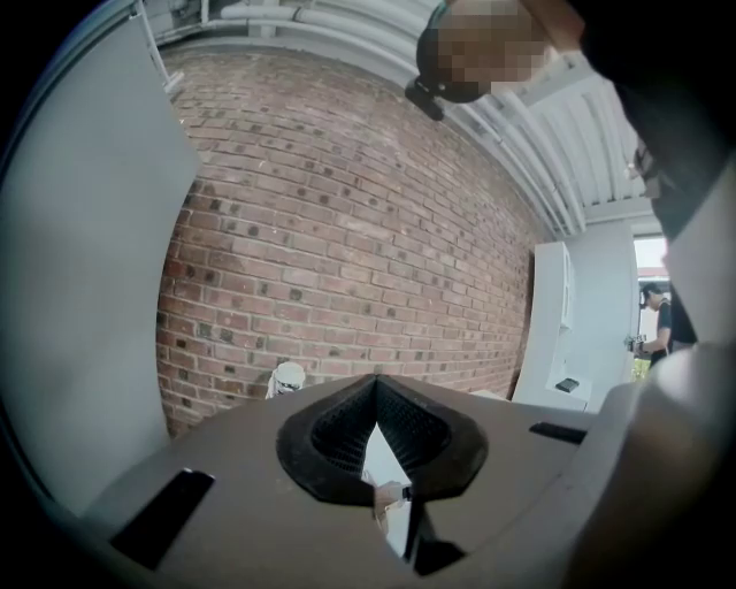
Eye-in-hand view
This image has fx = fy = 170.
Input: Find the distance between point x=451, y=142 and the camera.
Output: 81.3 cm.
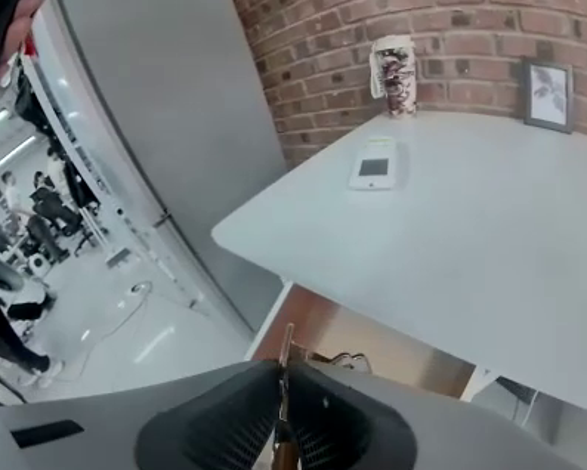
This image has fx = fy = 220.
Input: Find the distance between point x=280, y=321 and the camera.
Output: 33.6 cm.
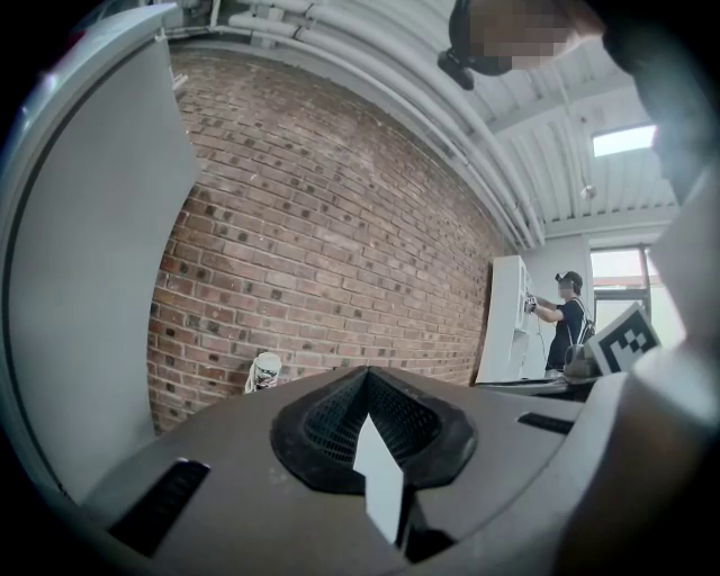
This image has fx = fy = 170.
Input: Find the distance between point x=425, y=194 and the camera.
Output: 100.3 cm.
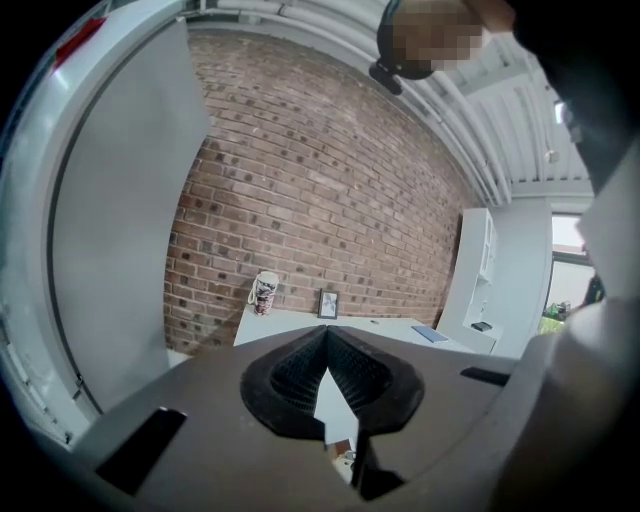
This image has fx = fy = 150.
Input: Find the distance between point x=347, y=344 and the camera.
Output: 8.3 cm.
